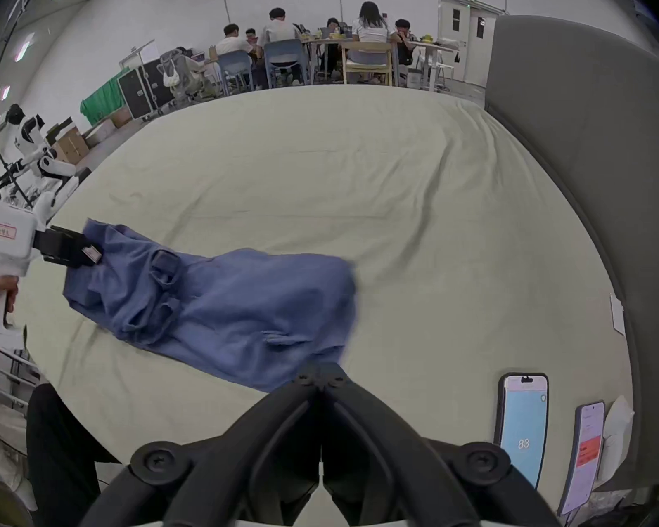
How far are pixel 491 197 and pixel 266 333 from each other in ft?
1.54

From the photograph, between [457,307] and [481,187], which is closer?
[457,307]

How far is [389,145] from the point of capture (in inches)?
19.99

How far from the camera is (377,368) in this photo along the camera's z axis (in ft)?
0.75

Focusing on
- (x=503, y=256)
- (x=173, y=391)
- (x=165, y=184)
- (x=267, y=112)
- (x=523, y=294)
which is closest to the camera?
(x=173, y=391)

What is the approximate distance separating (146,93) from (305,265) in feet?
18.49

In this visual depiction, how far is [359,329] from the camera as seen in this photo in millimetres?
257

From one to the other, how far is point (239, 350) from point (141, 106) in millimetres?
5896

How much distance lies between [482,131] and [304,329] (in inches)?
31.76

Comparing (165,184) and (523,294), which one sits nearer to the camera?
(523,294)

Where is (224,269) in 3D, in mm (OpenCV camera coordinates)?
(-141, 8, 296)

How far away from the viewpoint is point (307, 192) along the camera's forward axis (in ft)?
1.34

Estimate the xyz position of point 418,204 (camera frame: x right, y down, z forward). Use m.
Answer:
(0.152, -0.100, 0.375)

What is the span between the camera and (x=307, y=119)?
64.0 cm

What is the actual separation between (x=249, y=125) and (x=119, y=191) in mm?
480

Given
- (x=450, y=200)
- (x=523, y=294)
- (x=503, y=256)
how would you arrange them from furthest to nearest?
(x=450, y=200) → (x=503, y=256) → (x=523, y=294)

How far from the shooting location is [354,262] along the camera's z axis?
1.026 feet

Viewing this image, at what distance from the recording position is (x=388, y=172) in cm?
43.5

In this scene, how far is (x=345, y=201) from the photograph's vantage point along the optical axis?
38.9 centimetres

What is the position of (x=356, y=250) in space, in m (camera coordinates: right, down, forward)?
(0.037, -0.018, 0.325)

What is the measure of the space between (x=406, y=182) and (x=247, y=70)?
136.85 inches

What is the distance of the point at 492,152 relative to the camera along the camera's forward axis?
49.8cm

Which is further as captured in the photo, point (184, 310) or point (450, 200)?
point (450, 200)
